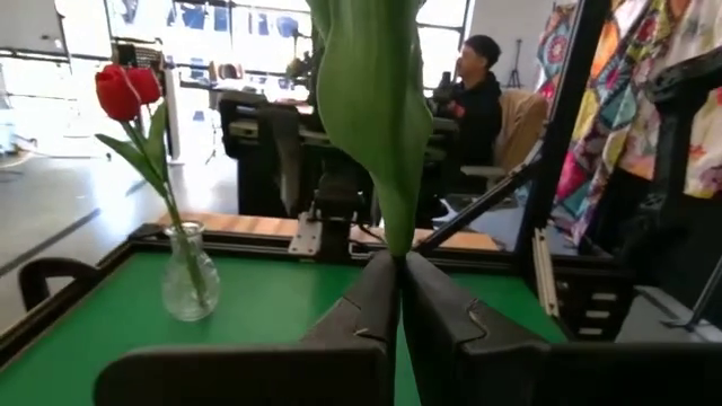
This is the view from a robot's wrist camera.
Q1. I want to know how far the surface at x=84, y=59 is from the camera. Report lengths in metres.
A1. 3.958 metres

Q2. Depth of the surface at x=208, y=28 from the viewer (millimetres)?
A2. 4002 millimetres

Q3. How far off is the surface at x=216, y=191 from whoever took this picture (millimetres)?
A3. 3187 millimetres

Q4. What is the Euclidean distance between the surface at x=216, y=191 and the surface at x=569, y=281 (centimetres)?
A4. 301.8 centimetres

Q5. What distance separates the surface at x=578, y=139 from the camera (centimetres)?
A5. 291.8 centimetres

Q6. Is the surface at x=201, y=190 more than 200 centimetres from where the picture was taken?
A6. yes

